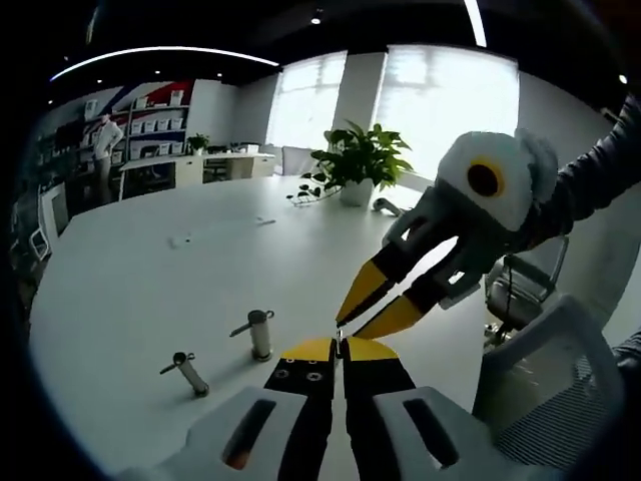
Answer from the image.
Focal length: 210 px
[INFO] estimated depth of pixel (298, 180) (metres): 1.22
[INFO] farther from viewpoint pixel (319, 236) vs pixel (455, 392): pixel (319, 236)
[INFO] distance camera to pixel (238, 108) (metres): 4.33
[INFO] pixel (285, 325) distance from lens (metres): 0.26
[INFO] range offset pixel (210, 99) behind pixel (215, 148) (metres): 0.62
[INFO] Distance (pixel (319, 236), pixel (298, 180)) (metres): 0.79
